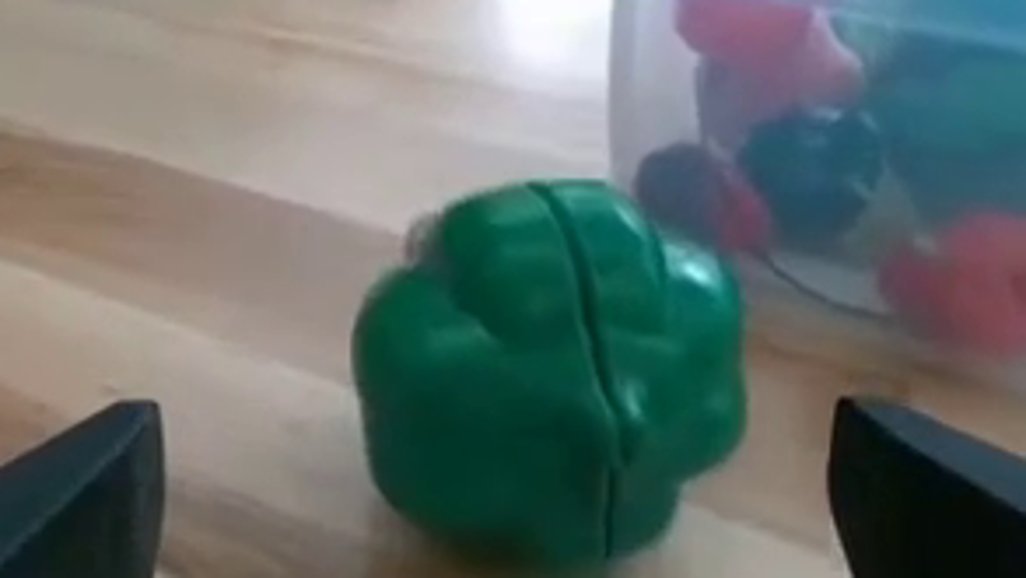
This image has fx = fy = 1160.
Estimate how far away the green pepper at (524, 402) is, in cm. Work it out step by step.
Actual size ≈ 4.5 cm
Opposite edges: (420, 526), (669, 232)
Apparent size = √((669 − 420)² + (526 − 232)²) = 385 px
Depth = focal length × actual size ÷ apparent size = 1160 × 4.5 ÷ 385 = 13.6 cm
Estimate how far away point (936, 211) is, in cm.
16.7
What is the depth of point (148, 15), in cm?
30.9
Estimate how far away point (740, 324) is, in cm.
13.6
